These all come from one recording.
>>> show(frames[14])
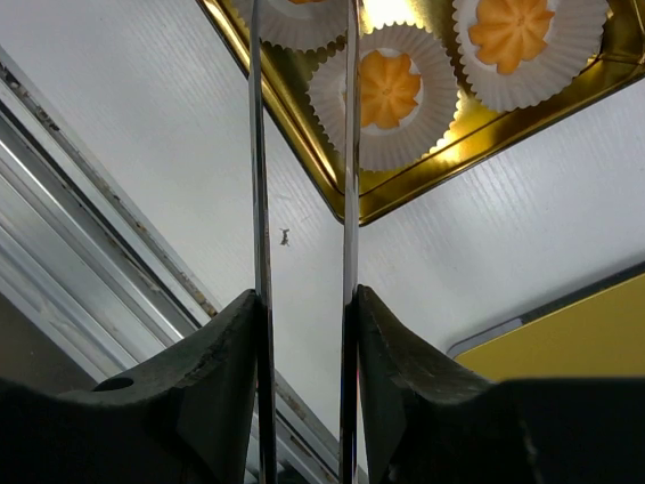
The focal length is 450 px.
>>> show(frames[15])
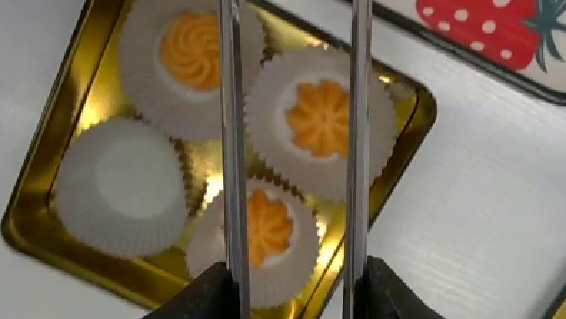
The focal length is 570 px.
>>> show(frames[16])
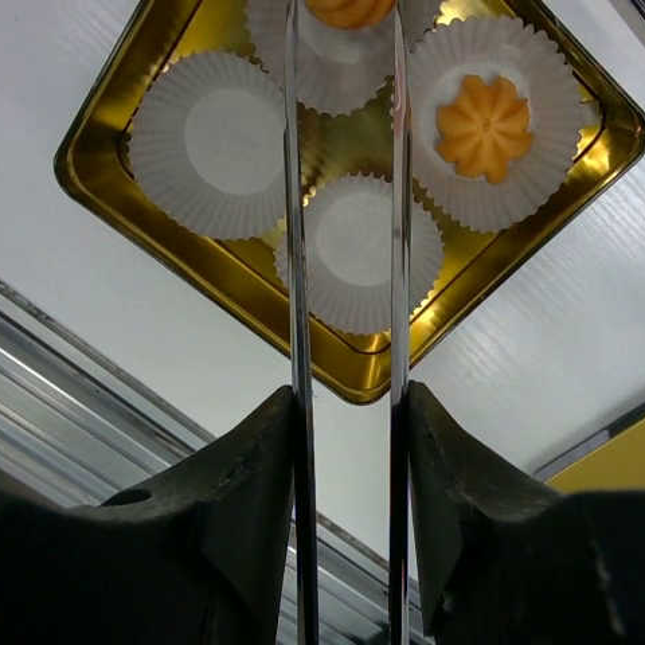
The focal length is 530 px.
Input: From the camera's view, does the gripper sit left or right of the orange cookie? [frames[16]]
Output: left
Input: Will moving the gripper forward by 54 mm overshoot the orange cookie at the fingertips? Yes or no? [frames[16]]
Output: no
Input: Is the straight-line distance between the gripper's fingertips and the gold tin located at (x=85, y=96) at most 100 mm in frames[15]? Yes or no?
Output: no
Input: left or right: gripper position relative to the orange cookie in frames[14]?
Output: left
